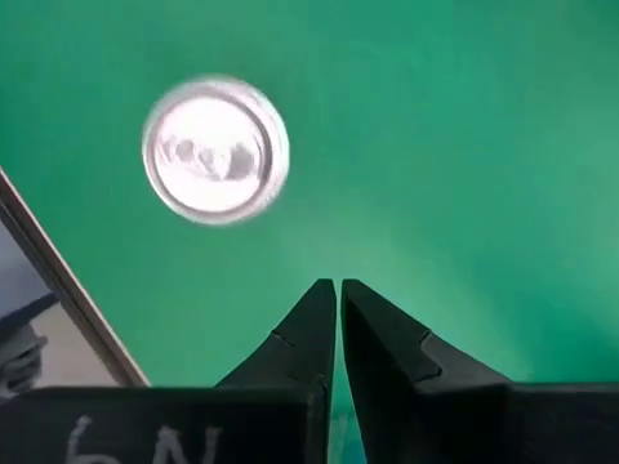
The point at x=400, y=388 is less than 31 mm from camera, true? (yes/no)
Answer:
no
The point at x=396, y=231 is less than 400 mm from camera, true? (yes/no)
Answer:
yes
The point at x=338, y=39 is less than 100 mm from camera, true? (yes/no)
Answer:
no
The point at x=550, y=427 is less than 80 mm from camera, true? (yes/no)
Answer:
yes
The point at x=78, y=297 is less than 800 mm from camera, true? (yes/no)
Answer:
yes
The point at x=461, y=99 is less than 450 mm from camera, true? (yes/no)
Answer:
yes
